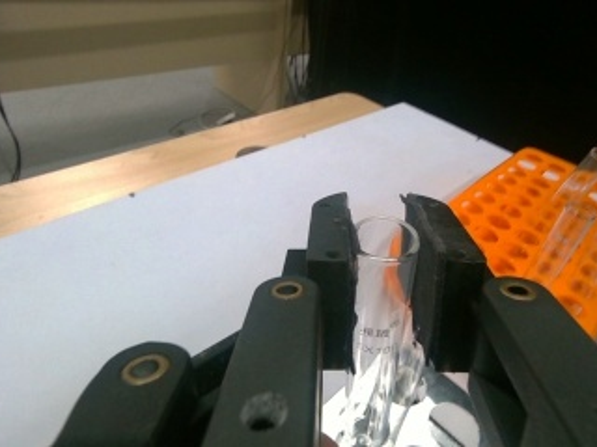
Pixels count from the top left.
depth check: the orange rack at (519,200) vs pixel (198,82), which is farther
pixel (198,82)
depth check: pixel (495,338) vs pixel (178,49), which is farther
pixel (178,49)
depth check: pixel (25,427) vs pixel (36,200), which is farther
pixel (36,200)
